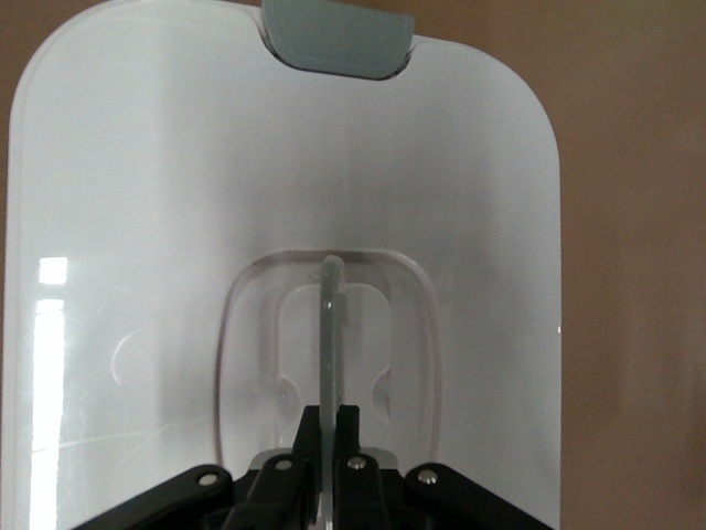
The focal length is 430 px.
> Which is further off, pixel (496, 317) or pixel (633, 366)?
pixel (633, 366)
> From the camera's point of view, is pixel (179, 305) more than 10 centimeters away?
Yes.
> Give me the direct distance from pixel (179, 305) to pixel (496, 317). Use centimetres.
16.2
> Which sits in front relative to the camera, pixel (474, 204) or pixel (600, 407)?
pixel (474, 204)
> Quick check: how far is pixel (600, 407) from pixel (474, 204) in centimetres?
26.5
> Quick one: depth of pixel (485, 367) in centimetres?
23.2
